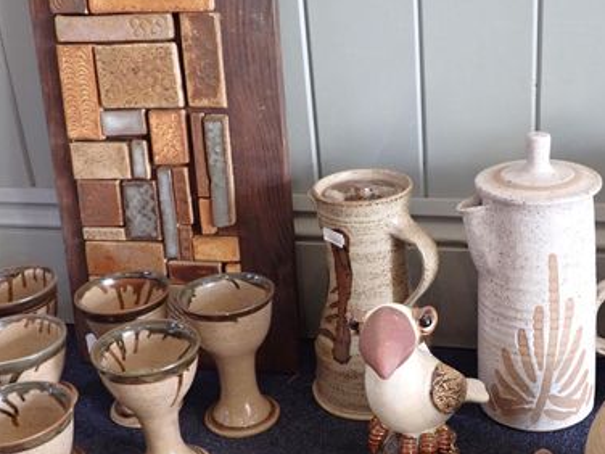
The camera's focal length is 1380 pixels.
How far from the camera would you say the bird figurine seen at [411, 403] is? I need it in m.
1.102 m

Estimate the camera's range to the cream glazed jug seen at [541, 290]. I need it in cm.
116.4 cm

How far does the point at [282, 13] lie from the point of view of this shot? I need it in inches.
49.5 in

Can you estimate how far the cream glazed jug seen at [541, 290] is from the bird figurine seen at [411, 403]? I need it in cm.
15.5 cm

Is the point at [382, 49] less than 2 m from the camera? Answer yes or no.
Yes

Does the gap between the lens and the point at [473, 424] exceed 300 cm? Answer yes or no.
No

